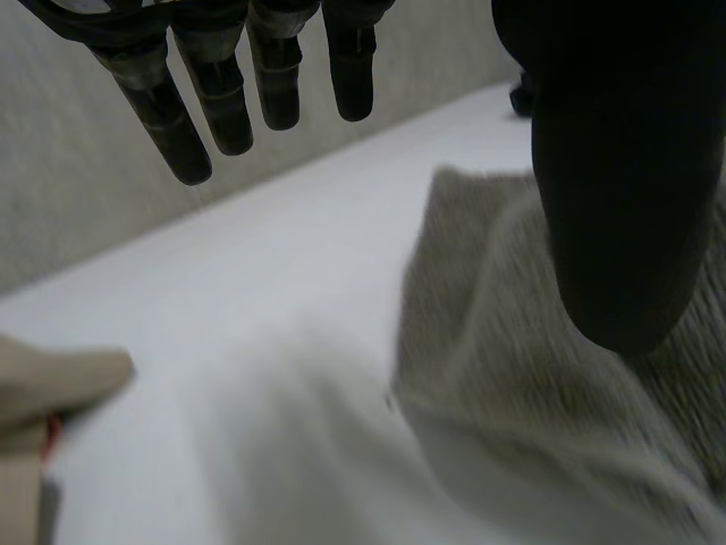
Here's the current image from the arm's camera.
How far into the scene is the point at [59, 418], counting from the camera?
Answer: 29.9 cm
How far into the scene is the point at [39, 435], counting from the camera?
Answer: 27.3 cm
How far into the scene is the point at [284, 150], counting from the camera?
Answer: 73.7 cm
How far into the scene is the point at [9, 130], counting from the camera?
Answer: 54.2 cm
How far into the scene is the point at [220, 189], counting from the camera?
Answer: 70.0 cm
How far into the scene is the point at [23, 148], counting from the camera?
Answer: 55.3 cm
